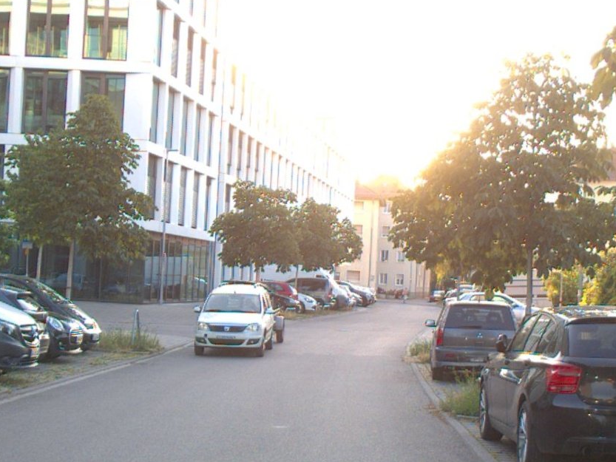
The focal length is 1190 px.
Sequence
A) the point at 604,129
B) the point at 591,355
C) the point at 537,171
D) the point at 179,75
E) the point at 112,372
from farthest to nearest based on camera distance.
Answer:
the point at 179,75 → the point at 112,372 → the point at 604,129 → the point at 537,171 → the point at 591,355

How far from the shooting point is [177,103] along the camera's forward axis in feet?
198

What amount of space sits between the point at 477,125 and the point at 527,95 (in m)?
0.82

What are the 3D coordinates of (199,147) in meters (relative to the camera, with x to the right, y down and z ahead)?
(-5.97, -4.35, 65.56)

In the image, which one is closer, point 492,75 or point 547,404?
point 547,404

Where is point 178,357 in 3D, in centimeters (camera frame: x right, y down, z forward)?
(-309, 287, 2834)

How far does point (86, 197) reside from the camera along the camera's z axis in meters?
27.4

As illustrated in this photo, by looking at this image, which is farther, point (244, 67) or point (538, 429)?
point (244, 67)

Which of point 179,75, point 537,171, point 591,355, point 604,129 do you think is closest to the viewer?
point 591,355

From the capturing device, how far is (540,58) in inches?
654

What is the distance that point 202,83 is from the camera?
6567 centimetres

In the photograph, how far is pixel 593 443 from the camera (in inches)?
380

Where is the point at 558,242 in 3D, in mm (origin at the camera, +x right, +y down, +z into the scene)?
(3355, 156, 16031)

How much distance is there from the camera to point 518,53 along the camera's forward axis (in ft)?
53.9

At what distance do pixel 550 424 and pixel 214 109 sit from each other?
5827 cm

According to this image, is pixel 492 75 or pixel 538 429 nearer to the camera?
pixel 538 429

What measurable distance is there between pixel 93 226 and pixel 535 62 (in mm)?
14172

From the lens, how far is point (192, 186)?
63053 millimetres

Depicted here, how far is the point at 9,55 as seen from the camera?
55021mm

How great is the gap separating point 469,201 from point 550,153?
4.06ft

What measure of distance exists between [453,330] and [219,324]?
8.43 meters

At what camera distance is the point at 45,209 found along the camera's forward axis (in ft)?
97.3

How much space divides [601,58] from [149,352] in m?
22.2
